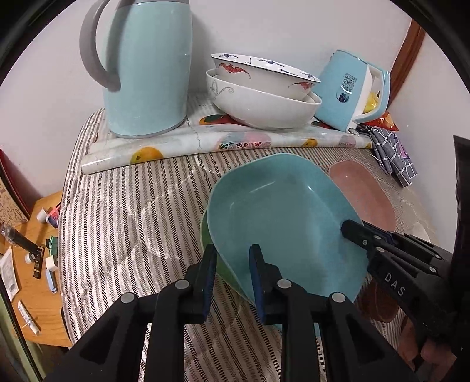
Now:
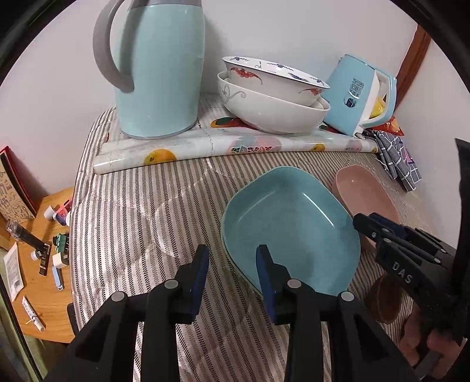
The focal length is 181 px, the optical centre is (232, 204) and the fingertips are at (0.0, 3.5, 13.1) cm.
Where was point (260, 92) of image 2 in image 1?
[248, 87]
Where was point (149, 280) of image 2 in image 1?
[135, 281]
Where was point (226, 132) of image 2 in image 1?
[215, 129]
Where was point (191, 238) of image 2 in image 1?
[177, 237]
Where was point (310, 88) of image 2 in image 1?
[300, 82]
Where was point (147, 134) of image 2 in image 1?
[135, 132]
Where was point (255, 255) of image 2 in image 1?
[248, 254]
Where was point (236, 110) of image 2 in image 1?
[225, 107]
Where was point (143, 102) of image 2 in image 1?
[131, 101]
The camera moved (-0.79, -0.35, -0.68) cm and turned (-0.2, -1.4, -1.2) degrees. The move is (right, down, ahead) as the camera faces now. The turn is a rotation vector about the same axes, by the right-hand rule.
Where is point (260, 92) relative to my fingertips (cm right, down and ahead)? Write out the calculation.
Same point in image 1: (248, 87)
Lens distortion: too large to triangulate
Estimated depth ≈ 20.5 cm
Right of the camera ≈ 3.8 cm
Down from the camera ≈ -14.9 cm
From the fingertips = (right, down, depth) − fingertips = (3.8, -14.9, 20.5) − (0.0, 3.5, 13.1) = (3.8, -18.4, 7.4) cm
Would closing now pinch that exact spot? no
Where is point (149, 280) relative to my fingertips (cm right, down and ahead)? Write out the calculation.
Same point in image 1: (135, 281)
Lens distortion: too large to triangulate
Estimated depth ≈ 13.9 cm
Right of the camera ≈ -7.4 cm
Down from the camera ≈ 6.8 cm
From the fingertips = (right, down, depth) − fingertips = (-7.4, 6.8, 13.9) − (0.0, 3.5, 13.1) = (-7.4, 3.3, 0.8) cm
Would closing now pinch that exact spot? no
